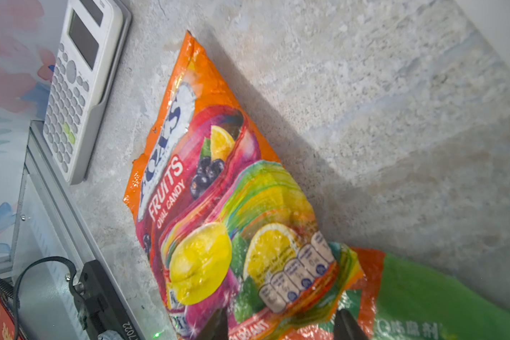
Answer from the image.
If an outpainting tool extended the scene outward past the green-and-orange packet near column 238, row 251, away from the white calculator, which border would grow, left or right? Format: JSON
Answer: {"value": "right"}
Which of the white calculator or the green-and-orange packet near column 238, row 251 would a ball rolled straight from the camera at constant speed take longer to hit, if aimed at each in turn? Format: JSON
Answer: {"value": "the white calculator"}
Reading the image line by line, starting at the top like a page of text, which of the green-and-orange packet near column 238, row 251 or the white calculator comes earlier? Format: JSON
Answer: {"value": "the white calculator"}
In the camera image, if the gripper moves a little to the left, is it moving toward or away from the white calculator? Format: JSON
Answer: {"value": "toward"}
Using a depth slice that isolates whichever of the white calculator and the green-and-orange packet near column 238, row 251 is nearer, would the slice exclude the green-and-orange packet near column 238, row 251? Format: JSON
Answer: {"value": "no"}
